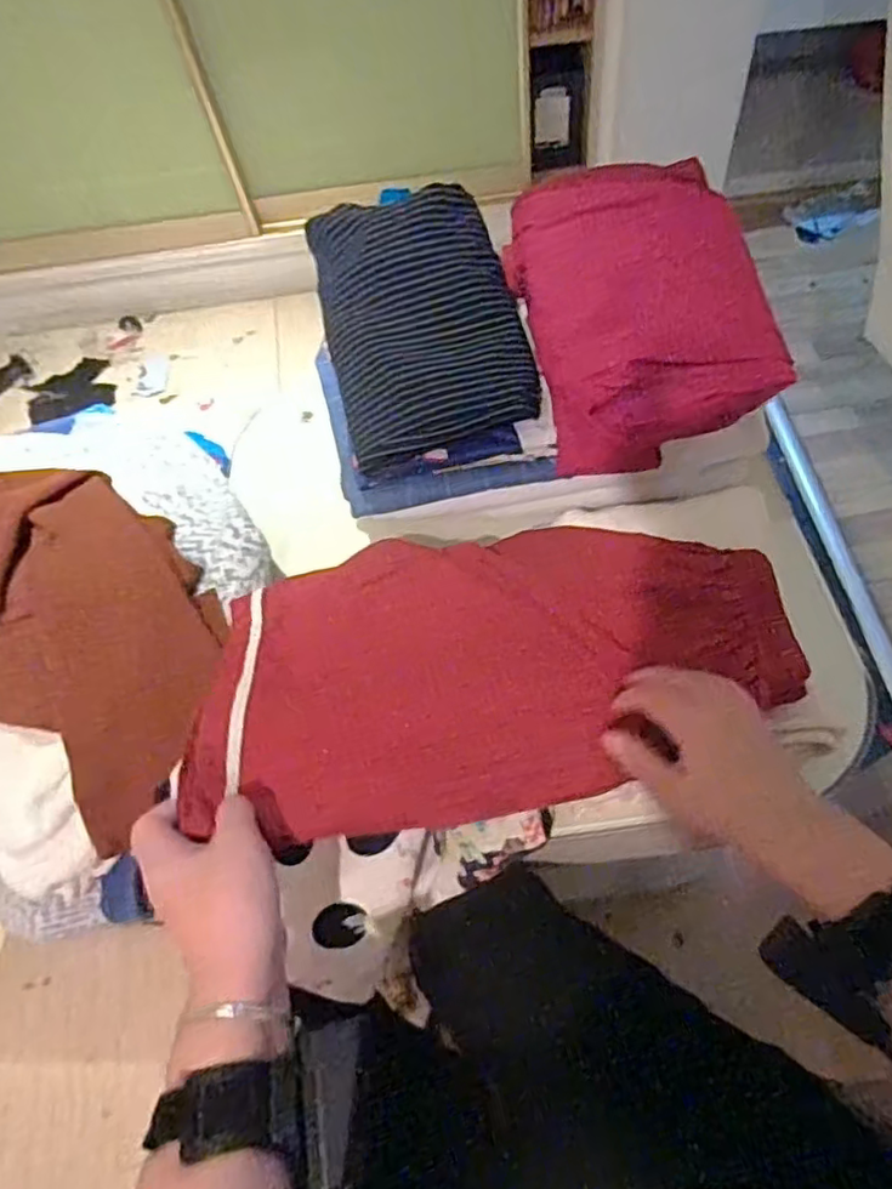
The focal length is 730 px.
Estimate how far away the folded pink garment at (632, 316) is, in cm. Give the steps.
Edges: (573, 171), (653, 469)
Actual size ~ 26.0 cm
Size in the image = sqrt((653 - 573)**2 + (469 - 171)**2) = 309 px
Depth = focal length * actual size / size in the image = 730 * 26.0 / 309 = 61.4 cm
